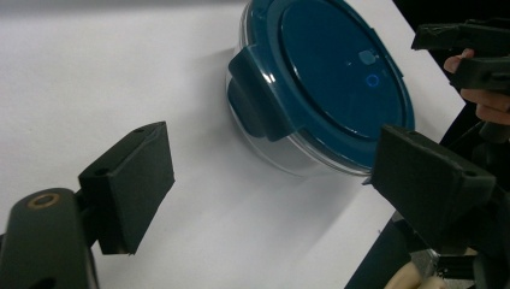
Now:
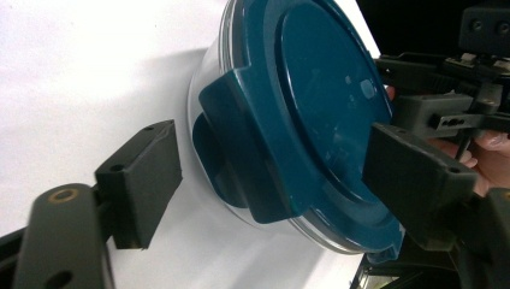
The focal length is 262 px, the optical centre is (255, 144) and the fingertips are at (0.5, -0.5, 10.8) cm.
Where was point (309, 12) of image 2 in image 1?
[308, 5]
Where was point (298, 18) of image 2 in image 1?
[298, 10]
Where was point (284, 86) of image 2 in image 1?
[284, 55]
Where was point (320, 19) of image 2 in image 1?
[319, 9]
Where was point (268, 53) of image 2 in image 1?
[271, 35]
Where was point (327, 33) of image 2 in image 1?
[325, 18]
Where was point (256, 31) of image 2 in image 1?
[261, 23]
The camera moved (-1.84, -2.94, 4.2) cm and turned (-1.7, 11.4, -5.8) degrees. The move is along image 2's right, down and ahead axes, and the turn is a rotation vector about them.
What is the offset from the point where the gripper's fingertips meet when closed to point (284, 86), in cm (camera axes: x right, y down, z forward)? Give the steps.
In image 1: (284, 55)
Lens distortion: small
Without the rotation = (284, 55) rotated by (1.7, -11.4, 5.8) degrees = (241, 48)
Shift in x = 241 - 284 = -43 px
Pixels from centre = 241 - 255 = -14 px
Depth = (focal length * move right - pixels from centre * move ahead) / shift = (262 * (-1.84) - (-14) * 4.2) / (-43) = (-482.08 - (-58.8)) / (-43) = -423.28 / (-43) = 9.8 cm
Right of the camera = (x - centre x) * depth / focal length = (284 - 255) * 9.8 / 262 = 1.1 cm
Down from the camera = (y - centre y) * depth / focal length = (86 - 144) * 9.8 / 262 = -2.2 cm
From the fingertips = (right, down, depth) - fingertips = (1.1, -2.2, 9.8) - (0.5, -0.5, 10.8) = (0.6, -1.7, -1.0) cm
Between the fingers? no
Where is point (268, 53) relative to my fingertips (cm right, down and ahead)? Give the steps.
In image 1: (271, 35)
Lens distortion: small
Without the rotation = (271, 35) rotated by (1.7, -11.4, 5.8) degrees = (230, 25)
Shift in x = 230 - 268 = -38 px
Pixels from centre = 230 - 255 = -25 px
Depth = (focal length * move right - pixels from centre * move ahead) / shift = (262 * (-1.84) - (-25) * 4.2) / (-38) = (-482.08 - (-105)) / (-38) = -377.08 / (-38) = 9.9 cm
Right of the camera = (x - centre x) * depth / focal length = (268 - 255) * 9.9 / 262 = 0.5 cm
Down from the camera = (y - centre y) * depth / focal length = (53 - 144) * 9.9 / 262 = -3.4 cm
From the fingertips = (right, down, depth) - fingertips = (0.5, -3.4, 9.9) - (0.5, -0.5, 10.8) = (0.0, -2.9, -0.9) cm
Between the fingers? no
